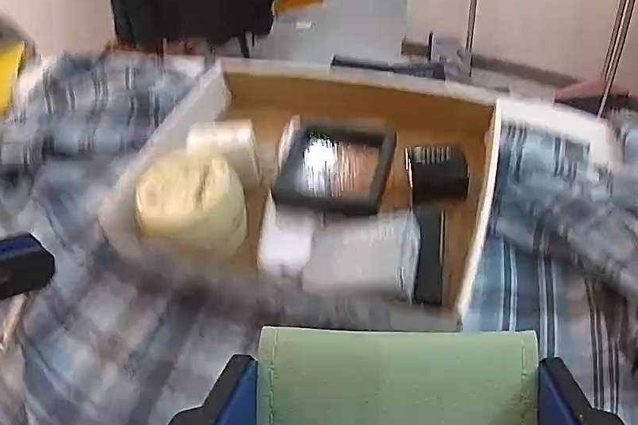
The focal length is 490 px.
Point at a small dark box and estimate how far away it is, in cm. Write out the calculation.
Pixel: (438, 173)
Opposite edges: (409, 177), (468, 171)
Apparent size = sqrt((468 - 409)^2 + (177 - 171)^2) = 59 px
True size: about 4.0 cm
Depth = focal length * true size / apparent size = 490 * 4.0 / 59 = 33.2 cm
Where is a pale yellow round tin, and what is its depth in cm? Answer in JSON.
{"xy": [192, 205], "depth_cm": 27.3}
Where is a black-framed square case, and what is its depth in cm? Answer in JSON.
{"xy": [333, 169], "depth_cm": 32.1}
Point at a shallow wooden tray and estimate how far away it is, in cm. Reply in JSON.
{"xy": [485, 201], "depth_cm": 28.4}
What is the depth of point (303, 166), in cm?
32.1
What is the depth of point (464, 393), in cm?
11.2
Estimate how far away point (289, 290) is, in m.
0.26
